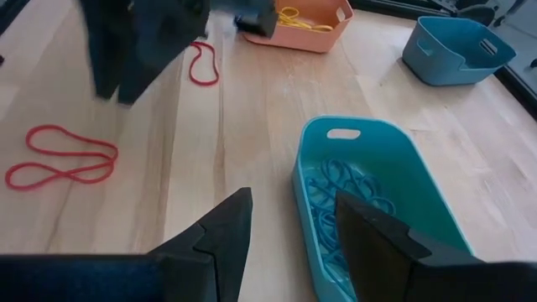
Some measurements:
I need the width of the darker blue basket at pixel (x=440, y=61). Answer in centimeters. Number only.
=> 17
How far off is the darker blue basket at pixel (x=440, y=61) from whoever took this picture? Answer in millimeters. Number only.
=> 383
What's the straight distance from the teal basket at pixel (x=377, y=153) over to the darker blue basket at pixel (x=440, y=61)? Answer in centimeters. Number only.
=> 23
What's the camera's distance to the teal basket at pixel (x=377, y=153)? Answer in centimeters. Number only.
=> 26
